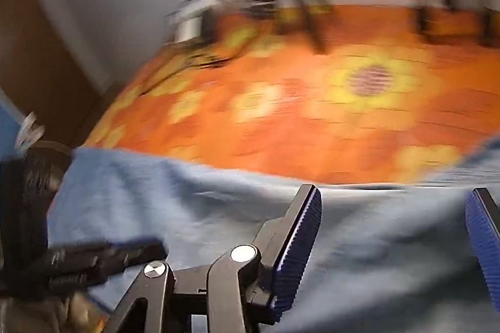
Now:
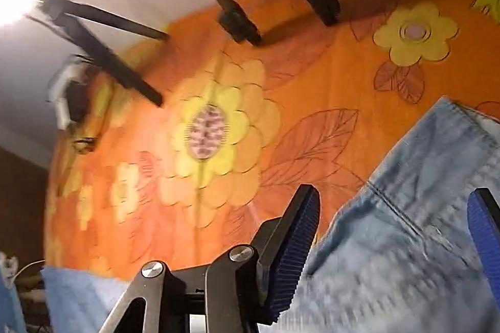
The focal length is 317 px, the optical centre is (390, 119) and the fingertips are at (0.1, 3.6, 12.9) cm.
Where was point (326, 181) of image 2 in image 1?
[470, 128]
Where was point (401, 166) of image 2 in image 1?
out of view
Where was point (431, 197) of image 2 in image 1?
out of view
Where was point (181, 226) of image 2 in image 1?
[321, 135]
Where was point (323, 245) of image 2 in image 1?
[463, 160]
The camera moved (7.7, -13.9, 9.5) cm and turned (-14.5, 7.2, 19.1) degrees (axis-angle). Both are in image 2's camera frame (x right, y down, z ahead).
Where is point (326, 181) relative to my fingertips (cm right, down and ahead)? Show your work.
In image 1: (470, 128)
Lens distortion: small
With the camera's turn undone = (470, 128) rotated by (14.5, -7.2, -19.1) degrees = (416, 28)
Disparity in y = 28 - 181 = -153 px
Pixels from centre = 28 - 119 = -91 px
Depth = (focal length * move down - pixels from centre * move ahead) / disparity = (317 * (-13.9) - (-91) * 9.5) / (-153) = (-4406.3 - (-864.5)) / (-153) = -3541.8 / (-153) = 23.1 cm
Right of the camera: about -4.8 cm
Down from the camera: about 4.7 cm
Offset = (right, down, depth) - fingertips = (-4.8, 4.7, 23.1) - (0.1, 3.6, 12.9) = (-4.9, 1.1, 10.2) cm
Would the fingertips close on that exact spot? no
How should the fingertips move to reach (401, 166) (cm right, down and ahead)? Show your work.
In image 1: out of view, so can't triangulate
Estimated depth: about 21.7 cm
Right of the camera = (x - centre x) * depth / focal length = (401 - 390) * 21.7 / 317 = 0.8 cm
Down from the camera = (y - centre y) * depth / focal length = (166 - 119) * 21.7 / 317 = 3.2 cm
Offset = (right, down, depth) - fingertips = (0.8, 3.2, 21.7) - (0.1, 3.6, 12.9) = (0.7, -0.4, 8.8) cm
Would the fingertips close on that exact spot? no
